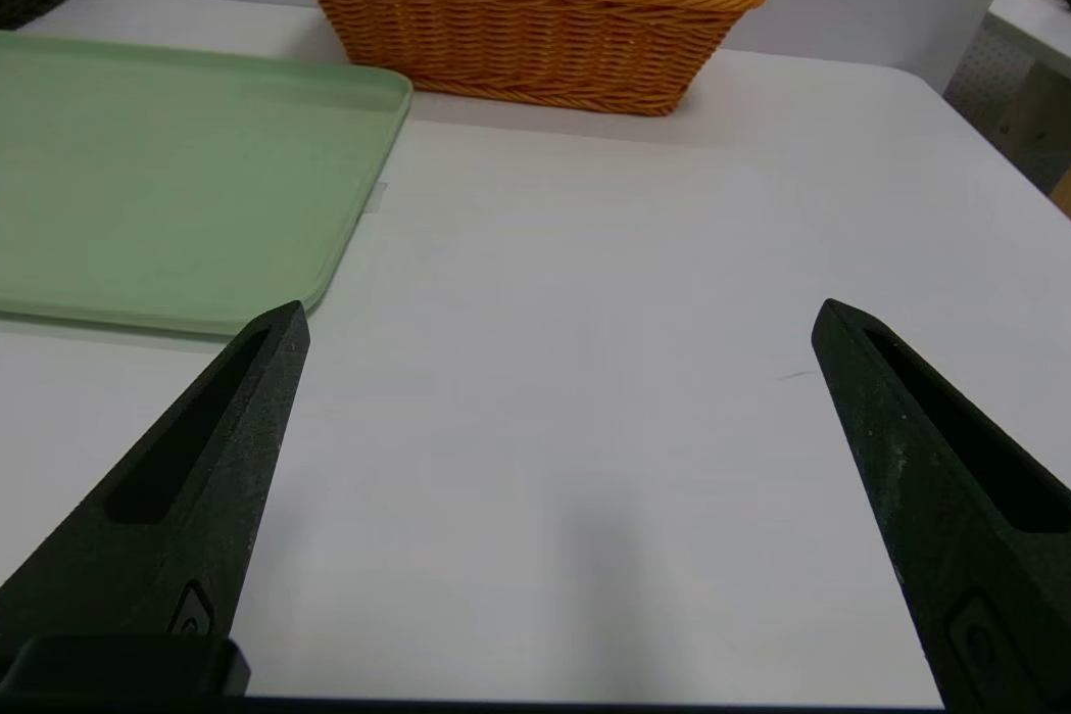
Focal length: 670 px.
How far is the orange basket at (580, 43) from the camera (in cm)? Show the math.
True span ≈ 23.8 cm
Edges: (344, 46), (717, 46)
Span in pixels = 717 - 344 = 373 px
Depth = focal length * true span / span in pixels = 670 * 23.8 / 373 = 42.8 cm
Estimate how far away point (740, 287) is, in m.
0.314
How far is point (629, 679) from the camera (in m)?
0.178
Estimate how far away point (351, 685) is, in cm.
17.2
